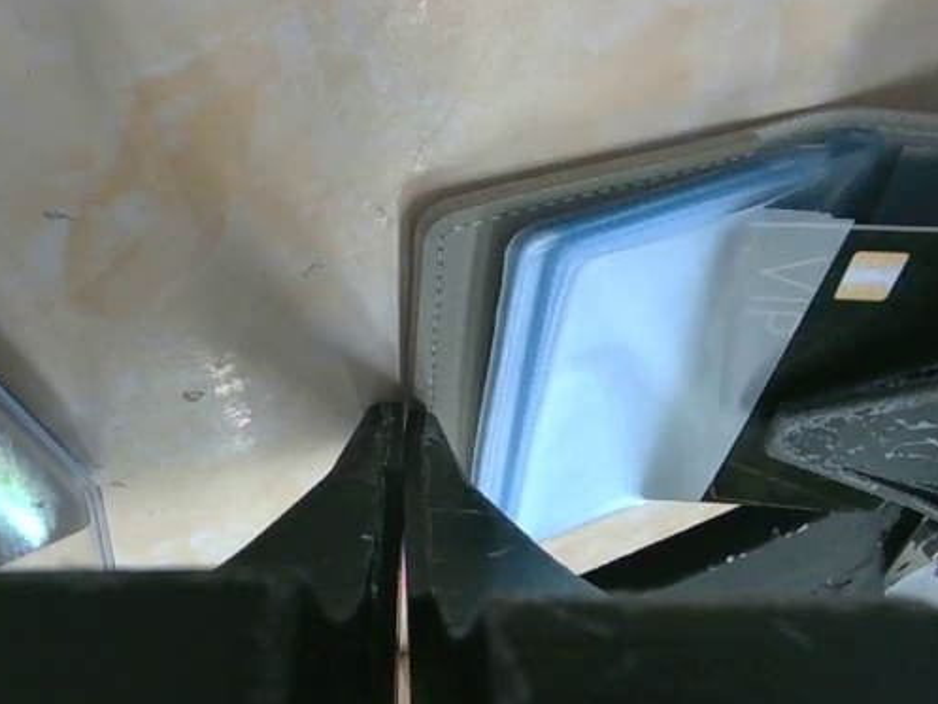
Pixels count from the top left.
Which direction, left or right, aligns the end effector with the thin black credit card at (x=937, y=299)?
Right

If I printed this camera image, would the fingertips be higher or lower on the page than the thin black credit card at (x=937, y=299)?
Lower

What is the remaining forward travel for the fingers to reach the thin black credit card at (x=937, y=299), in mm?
17mm

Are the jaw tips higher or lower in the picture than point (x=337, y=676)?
Higher

